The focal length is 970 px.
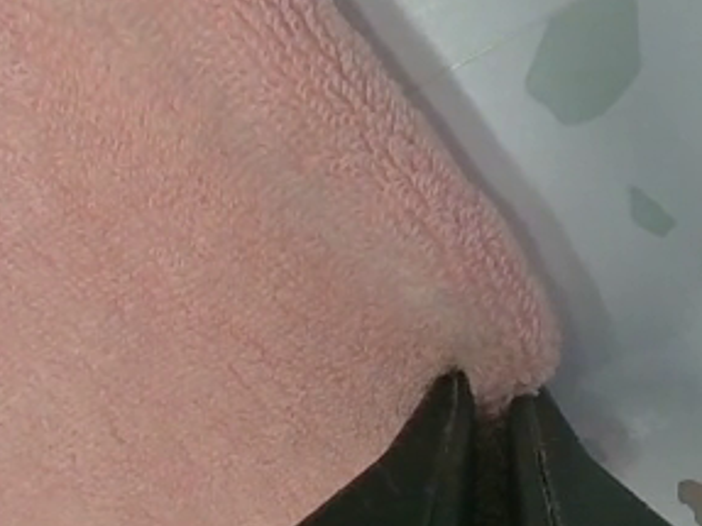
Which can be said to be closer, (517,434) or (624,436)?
(517,434)

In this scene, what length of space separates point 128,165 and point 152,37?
0.019 m

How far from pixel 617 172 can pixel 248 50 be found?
5.1 cm

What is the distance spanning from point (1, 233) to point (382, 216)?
0.188ft

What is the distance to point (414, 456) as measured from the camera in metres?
0.105

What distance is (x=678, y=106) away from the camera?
12.0 centimetres

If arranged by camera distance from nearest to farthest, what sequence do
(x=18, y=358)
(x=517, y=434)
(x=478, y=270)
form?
(x=517, y=434)
(x=478, y=270)
(x=18, y=358)

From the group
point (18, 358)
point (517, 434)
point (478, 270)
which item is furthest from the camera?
point (18, 358)

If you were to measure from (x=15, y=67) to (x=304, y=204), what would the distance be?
1.66 inches

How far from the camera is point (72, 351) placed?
0.157 meters

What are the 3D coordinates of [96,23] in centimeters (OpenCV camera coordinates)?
(-3.2, -3.1, 13.1)

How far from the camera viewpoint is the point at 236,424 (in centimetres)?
15.8

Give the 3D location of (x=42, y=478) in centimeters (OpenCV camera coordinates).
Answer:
(-5.2, 3.7, 17.2)

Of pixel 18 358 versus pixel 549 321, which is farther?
pixel 18 358

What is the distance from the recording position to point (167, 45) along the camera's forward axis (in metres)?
0.130

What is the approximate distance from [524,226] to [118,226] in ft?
0.191

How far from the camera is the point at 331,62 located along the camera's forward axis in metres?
0.127

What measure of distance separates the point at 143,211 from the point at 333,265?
28 millimetres

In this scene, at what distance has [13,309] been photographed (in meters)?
0.156

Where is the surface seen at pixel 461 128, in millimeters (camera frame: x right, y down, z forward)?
(15, -18, 130)

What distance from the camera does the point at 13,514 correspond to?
17.7 centimetres

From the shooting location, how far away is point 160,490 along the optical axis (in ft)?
0.552
